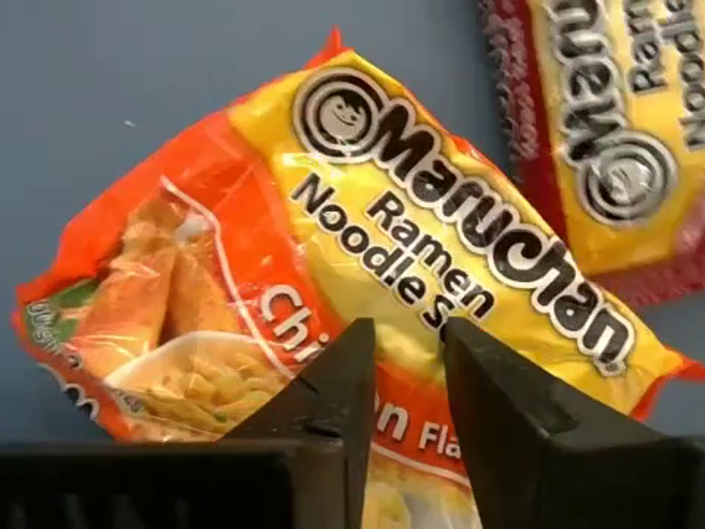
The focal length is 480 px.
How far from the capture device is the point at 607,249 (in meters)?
0.13

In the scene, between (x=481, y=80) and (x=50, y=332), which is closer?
(x=50, y=332)

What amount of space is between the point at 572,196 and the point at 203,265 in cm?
9.5

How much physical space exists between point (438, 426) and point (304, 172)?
0.214 ft

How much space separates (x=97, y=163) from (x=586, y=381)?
0.15 metres

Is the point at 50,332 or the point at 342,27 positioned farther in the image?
the point at 342,27

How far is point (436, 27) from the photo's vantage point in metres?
0.15

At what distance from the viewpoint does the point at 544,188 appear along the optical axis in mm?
127

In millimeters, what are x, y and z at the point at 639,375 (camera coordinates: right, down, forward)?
(66, 25, 106)

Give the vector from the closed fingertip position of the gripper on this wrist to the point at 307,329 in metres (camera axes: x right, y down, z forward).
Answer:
(-0.025, -0.003, 0.002)

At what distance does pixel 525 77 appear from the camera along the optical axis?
0.414 ft

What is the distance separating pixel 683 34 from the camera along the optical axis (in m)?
0.11

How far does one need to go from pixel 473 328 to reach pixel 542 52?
0.08 metres

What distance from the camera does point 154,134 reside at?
146 mm

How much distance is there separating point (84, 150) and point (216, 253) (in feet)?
0.22

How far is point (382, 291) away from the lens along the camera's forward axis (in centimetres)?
10.8

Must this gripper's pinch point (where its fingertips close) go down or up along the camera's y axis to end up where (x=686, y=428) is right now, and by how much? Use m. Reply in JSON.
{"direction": "down", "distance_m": 0.034}

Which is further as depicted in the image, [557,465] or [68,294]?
[68,294]

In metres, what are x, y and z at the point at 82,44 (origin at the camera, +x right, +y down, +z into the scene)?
(-0.082, -0.067, 0.147)

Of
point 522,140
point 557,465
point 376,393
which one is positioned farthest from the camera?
point 522,140

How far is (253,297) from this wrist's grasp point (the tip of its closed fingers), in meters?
0.04

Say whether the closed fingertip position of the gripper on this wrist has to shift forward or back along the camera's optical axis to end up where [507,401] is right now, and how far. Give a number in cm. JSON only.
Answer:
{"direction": "back", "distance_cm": 3.7}

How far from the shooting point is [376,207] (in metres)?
0.11

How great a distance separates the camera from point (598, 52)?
118mm

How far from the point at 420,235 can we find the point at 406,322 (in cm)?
2.0

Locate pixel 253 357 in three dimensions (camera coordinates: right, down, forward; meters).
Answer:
(-0.023, 0.021, 0.110)

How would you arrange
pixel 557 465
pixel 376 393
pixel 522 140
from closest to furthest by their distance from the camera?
pixel 557 465 → pixel 376 393 → pixel 522 140
